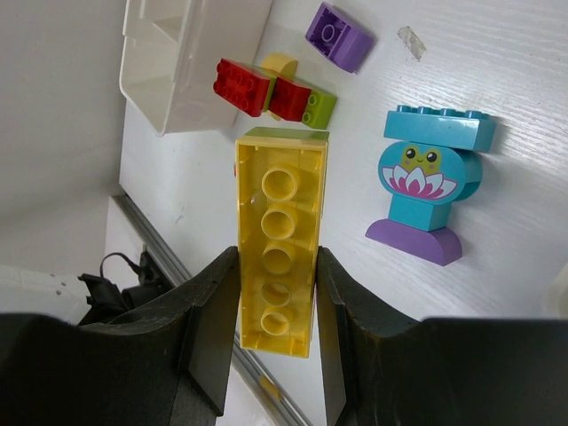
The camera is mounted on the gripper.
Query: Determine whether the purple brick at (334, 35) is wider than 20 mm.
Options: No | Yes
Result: Yes
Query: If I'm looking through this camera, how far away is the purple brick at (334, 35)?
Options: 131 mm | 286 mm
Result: 286 mm
